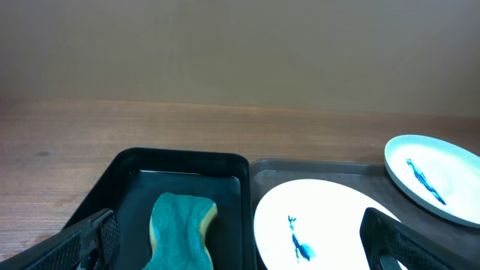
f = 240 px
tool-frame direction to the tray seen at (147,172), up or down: down
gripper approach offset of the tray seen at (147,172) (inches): 9
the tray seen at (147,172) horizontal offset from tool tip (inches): 5 to the left
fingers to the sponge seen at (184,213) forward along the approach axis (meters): 0.13
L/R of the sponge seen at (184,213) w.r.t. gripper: left
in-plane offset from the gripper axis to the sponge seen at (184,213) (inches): 2 to the left, then 5 down
